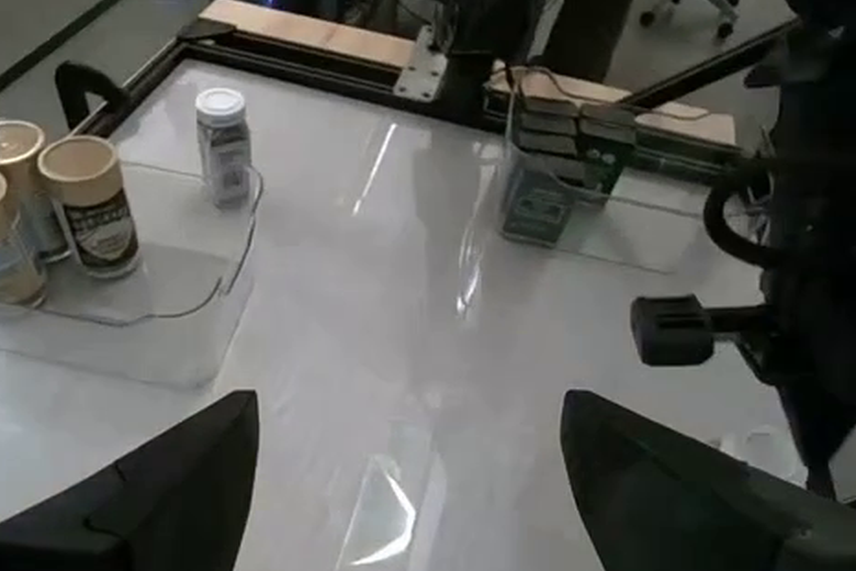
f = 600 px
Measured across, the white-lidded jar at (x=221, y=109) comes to 5 cm.
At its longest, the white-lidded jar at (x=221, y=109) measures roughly 11 cm.
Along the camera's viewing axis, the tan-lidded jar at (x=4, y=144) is 46 cm out.
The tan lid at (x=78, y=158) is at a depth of 46 cm.
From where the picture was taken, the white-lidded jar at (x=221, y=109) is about 54 cm away.
